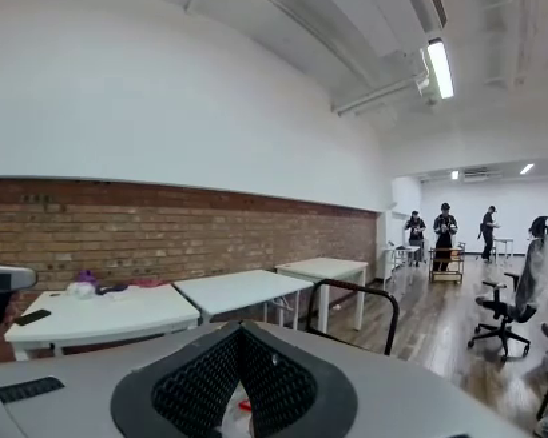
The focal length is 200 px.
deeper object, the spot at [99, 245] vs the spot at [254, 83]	the spot at [254, 83]
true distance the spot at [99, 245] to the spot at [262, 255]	132 cm
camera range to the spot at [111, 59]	85 cm
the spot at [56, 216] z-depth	76 cm
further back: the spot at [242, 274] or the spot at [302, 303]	the spot at [302, 303]
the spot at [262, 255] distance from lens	183 cm
